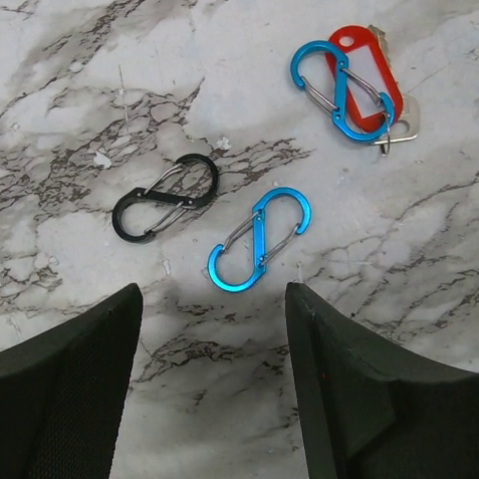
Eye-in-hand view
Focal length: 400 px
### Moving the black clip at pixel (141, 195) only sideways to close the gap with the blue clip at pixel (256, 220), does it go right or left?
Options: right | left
right

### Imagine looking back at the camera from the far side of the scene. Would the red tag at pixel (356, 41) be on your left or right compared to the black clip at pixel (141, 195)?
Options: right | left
left

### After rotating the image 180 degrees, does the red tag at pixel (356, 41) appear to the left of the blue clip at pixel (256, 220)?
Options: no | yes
yes

